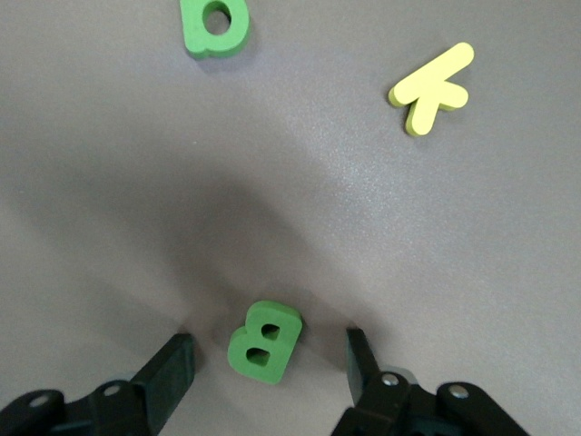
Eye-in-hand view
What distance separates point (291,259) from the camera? 143 millimeters
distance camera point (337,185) 140 millimeters
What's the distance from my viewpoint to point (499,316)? 148 millimeters
